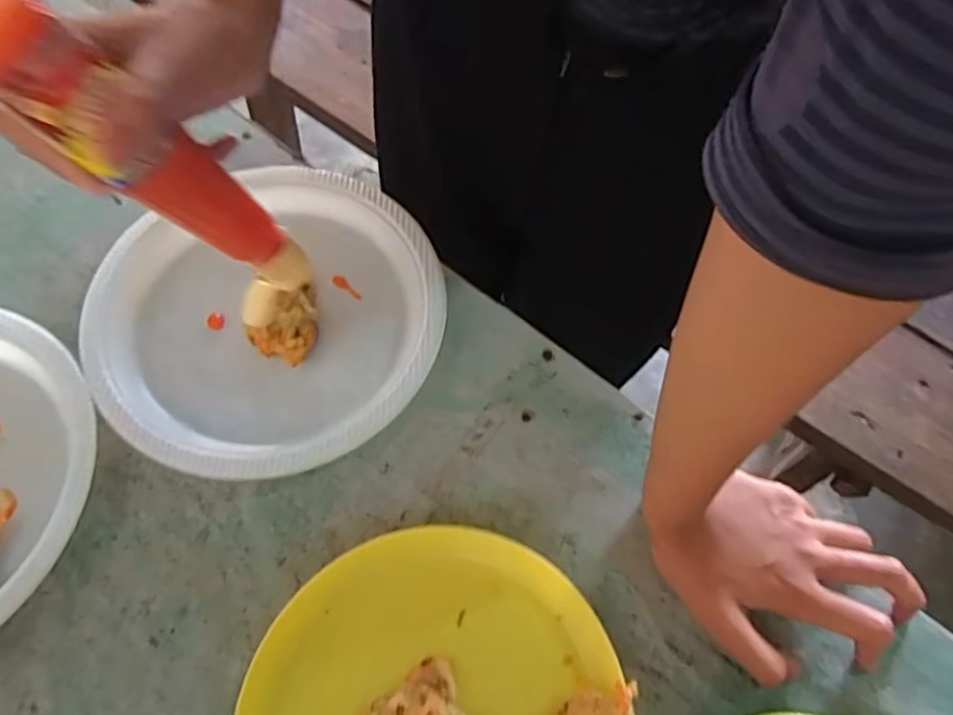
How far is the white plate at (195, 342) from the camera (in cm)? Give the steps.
Opposite edges: (78, 325), (445, 325)
Actual size ≈ 22.5 cm
Size in the image = 445 - 78 = 367 px
Focal length ≈ 670 px
Distance from the camera = focal length · actual size / size in the image = 670 · 22.5 / 367 = 41.1 cm
